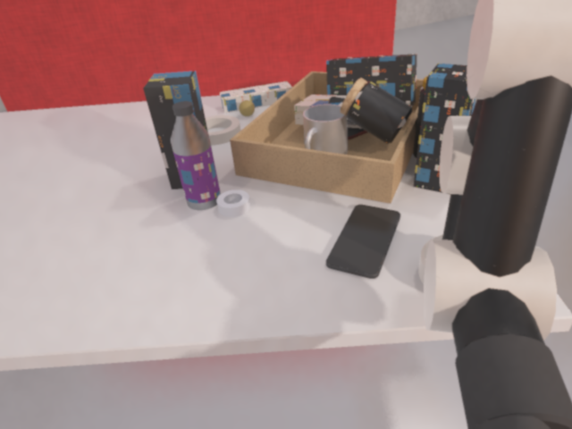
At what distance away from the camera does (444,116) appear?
635 millimetres

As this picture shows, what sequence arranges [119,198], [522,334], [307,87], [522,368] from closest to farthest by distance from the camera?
[522,368], [522,334], [119,198], [307,87]

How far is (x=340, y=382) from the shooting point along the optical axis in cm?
111.7

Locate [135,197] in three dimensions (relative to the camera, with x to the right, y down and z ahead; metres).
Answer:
(-0.277, -0.031, 0.769)

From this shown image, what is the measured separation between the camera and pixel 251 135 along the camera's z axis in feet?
2.672

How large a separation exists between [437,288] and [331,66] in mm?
695

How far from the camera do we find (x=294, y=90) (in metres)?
0.956

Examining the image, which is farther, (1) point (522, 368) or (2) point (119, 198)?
(2) point (119, 198)

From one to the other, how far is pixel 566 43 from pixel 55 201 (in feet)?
2.626

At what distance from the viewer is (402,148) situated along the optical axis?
693 mm

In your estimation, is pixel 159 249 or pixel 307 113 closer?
pixel 159 249

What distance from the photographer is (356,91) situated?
0.715 meters

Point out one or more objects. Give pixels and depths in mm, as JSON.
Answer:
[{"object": "jar", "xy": [375, 110], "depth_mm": 708}, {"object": "box", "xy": [253, 96], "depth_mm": 1061}]

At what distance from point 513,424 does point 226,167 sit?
2.228ft

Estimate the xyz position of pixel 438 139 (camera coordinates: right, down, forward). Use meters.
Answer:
(0.243, -0.119, 0.660)

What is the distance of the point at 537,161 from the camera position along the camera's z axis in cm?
31.0

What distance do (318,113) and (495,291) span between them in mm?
570

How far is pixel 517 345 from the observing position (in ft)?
0.951
